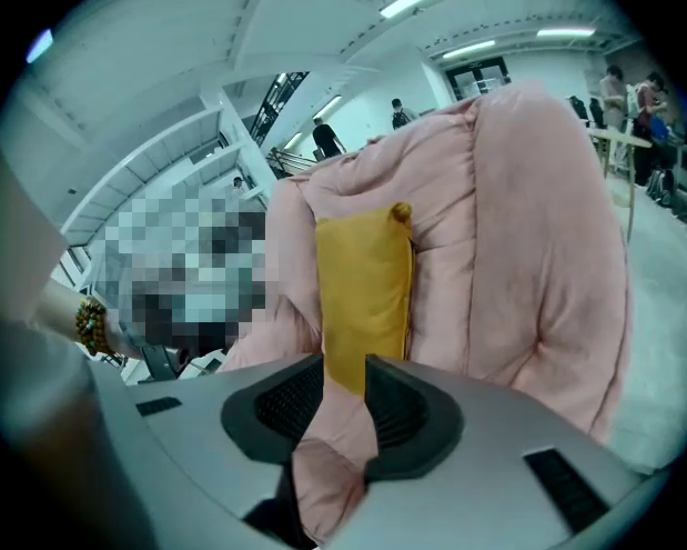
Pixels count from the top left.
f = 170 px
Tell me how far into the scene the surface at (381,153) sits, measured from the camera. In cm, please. Approx. 24.2 centimeters
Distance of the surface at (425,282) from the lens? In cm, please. Approx. 26.7 centimeters
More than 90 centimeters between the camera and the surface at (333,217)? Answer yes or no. No
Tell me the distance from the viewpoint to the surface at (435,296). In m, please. Approx. 0.251 meters
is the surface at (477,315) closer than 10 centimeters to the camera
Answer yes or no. No
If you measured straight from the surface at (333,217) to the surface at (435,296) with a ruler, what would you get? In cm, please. Approx. 25.5 centimeters
